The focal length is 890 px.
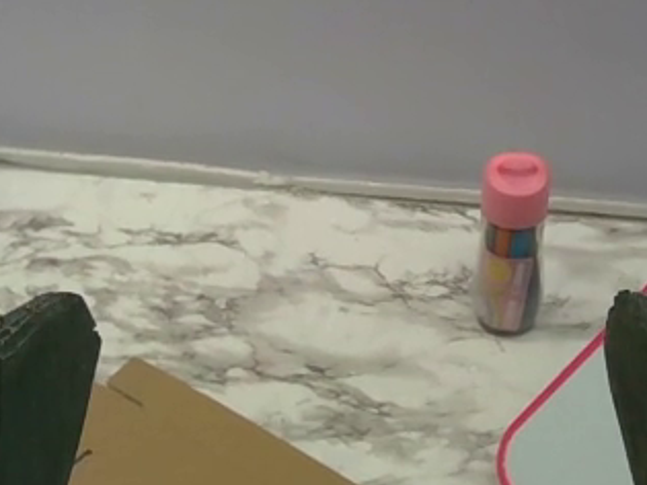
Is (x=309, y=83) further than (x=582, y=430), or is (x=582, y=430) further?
(x=309, y=83)

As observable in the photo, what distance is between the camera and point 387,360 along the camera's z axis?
1.986 feet

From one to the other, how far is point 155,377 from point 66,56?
327 millimetres

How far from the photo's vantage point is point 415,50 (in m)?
0.70

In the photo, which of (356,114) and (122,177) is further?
(122,177)

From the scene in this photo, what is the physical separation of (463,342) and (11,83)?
47.8 cm

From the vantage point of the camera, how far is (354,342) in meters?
0.62

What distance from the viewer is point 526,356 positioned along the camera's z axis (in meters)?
0.60

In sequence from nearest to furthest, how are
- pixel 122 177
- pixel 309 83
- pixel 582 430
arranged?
pixel 582 430 < pixel 309 83 < pixel 122 177

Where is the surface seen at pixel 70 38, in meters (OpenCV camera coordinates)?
(-0.215, -0.175, 0.769)

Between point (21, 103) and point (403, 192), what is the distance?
360 millimetres

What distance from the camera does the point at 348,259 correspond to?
691 millimetres

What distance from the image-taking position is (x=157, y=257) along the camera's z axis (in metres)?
0.71

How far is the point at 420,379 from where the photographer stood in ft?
1.93

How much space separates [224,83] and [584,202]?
12.54 inches

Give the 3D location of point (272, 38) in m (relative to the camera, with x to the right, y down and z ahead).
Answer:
(-0.041, -0.166, 0.722)

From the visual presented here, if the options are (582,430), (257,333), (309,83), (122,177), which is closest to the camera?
(582,430)

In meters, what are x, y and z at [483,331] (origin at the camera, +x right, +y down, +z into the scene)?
(0.113, 0.062, 0.620)

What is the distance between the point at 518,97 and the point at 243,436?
344 mm

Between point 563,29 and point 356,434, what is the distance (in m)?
0.34

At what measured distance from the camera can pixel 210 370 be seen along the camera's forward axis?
0.61 metres

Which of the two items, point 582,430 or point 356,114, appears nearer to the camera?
point 582,430

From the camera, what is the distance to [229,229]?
73.3 cm
